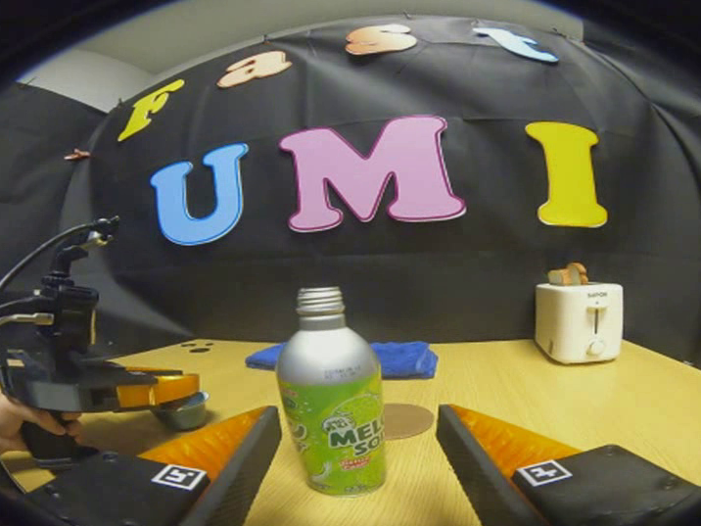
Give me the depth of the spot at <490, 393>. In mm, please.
324

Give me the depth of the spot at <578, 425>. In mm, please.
188

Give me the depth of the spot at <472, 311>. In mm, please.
573

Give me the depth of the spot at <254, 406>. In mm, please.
344

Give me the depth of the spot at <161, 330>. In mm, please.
717

